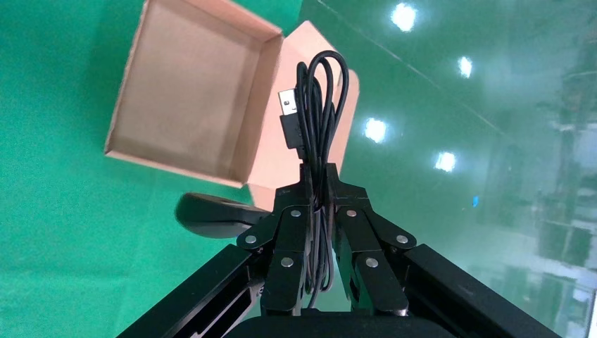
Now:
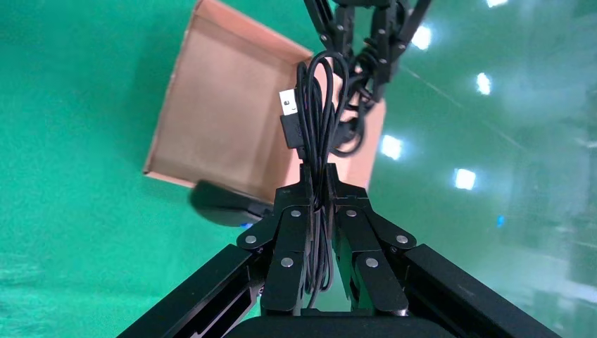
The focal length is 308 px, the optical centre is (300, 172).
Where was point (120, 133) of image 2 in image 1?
[78, 111]
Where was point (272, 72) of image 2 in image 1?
[242, 49]
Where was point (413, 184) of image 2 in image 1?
[389, 165]
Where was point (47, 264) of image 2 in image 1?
[3, 246]
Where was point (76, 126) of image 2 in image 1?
[28, 102]
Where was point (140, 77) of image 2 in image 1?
[98, 51]
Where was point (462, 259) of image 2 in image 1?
[436, 238]
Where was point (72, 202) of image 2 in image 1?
[29, 182]
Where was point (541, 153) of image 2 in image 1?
[517, 135]
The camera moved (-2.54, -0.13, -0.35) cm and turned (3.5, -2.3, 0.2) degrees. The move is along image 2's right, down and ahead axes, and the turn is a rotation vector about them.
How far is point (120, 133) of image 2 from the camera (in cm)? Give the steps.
Match in image 1: (78, 111)
Lens distortion: small
With the camera's turn undone = (78, 111) rotated by (-3.5, 2.3, -0.2) degrees = (98, 132)
Shift in x = 98 - 120 = -22 px
Pixels from centre = 98 - 300 = -202 px
Depth = (focal length * move right - pixels from centre * move ahead) / shift = (308 * (-2.54) - (-202) * (-0.35)) / (-22) = (-782.32 - 70.7) / (-22) = -853.02 / (-22) = 38.8 cm
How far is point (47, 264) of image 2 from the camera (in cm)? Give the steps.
Match in image 1: (3, 246)
Lens distortion: small
With the camera's turn undone = (3, 246) rotated by (-3.5, 2.3, -0.2) degrees = (22, 264)
Shift in x = 22 - 47 = -25 px
Pixels from centre = 22 - 300 = -278 px
Depth = (focal length * move right - pixels from centre * move ahead) / shift = (308 * (-2.54) - (-278) * (-0.35)) / (-25) = (-782.32 - 97.3) / (-25) = -879.62 / (-25) = 35.2 cm
